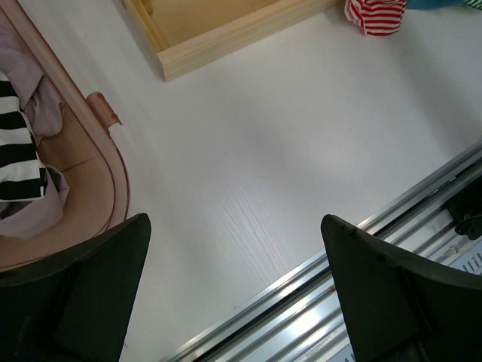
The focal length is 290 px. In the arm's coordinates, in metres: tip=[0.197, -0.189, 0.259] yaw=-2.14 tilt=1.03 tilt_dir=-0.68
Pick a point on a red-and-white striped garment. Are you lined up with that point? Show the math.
Red-and-white striped garment: pixel (379, 16)
Spot straight below the gripper: (208, 226)
Gap right in the picture: about 0.246 m
Gap up in the picture: about 0.314 m
Picture right, in the arm's axes = (cos(yaw), sin(yaw)) = (cos(-2.14), sin(-2.14)) = (-0.539, -0.842)
Picture up, in the arm's axes = (-sin(yaw), cos(yaw)) = (0.842, -0.539)
Move = gap right * picture right + gap up * picture up = 0.246 * (-0.539, -0.842) + 0.314 * (0.842, -0.539) = (0.132, -0.376) m
New position = tip + move = (0.197, -0.189) + (0.132, -0.376) = (0.329, -0.565) m
Distance to move = sqrt(0.132^2 + (-0.376)^2) = 0.398 m
Lined up (within 0.02 m)? 0.398 >= 0.02, so no
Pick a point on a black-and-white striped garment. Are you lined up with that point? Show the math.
Black-and-white striped garment: pixel (22, 170)
Spot straight below the gripper: (208, 226)
Gap right in the picture: about -0.190 m
Gap up in the picture: about 0.052 m
Picture right, in the arm's axes = (cos(yaw), sin(yaw)) = (cos(-2.14), sin(-2.14)) = (-0.539, -0.842)
Picture up, in the arm's axes = (-sin(yaw), cos(yaw)) = (0.842, -0.539)
Move = gap right * picture right + gap up * picture up = -0.190 * (-0.539, -0.842) + 0.052 * (0.842, -0.539) = (0.146, 0.132) m
New position = tip + move = (0.197, -0.189) + (0.146, 0.132) = (0.343, -0.057) m
Distance to move = sqrt(0.146^2 + 0.132^2) = 0.197 m
Lined up (within 0.02 m)? 0.197 >= 0.02, so no
